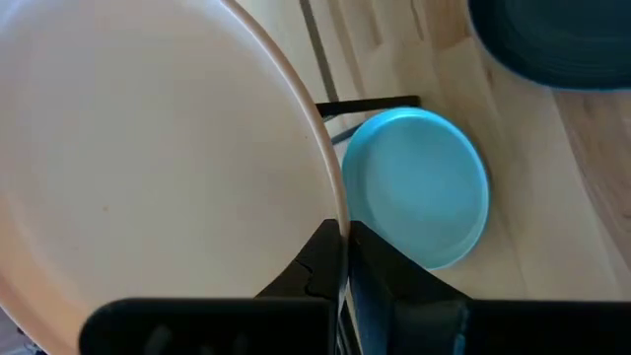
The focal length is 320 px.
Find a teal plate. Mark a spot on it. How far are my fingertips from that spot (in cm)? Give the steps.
Where the fingertips would meet: pixel (347, 235), depth ≈ 11.0 cm
Teal plate: pixel (412, 167), depth ≈ 37.4 cm
Forward = object depth - fingertip depth = 37.4 - 11.0 = 26.4 cm
Right of the fingertips ≈ 10.1 cm
Down from the fingertips ≈ -3.4 cm
Distance = √(forward² + right² + down²) = √(26.4² + 10.1² + (-3.4)²) = 28.5 cm
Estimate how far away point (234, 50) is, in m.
0.106
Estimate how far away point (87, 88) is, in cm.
13.0
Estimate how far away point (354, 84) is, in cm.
41.6
